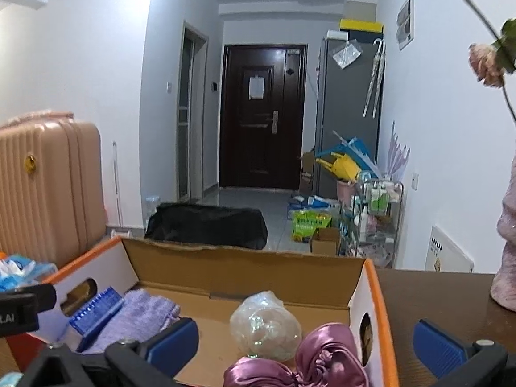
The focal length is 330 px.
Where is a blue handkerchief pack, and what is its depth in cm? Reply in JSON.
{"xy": [92, 314], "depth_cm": 26.6}
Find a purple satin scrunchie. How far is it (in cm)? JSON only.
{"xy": [307, 370], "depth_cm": 22.4}
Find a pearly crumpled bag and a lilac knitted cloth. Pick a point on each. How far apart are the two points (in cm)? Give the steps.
Pearly crumpled bag: at (264, 325), depth ≈ 27.9 cm
Lilac knitted cloth: at (137, 319), depth ≈ 28.9 cm
Gap across the image ≈ 12.9 cm
Depth gap = 28.9 - 27.9 = 1.0 cm
Total distance = √(gap across the image² + depth gap²) = √(12.9² + 1.0²) = 12.9 cm
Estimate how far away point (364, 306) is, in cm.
33.5
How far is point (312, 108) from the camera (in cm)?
435.6
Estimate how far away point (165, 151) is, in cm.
296.8
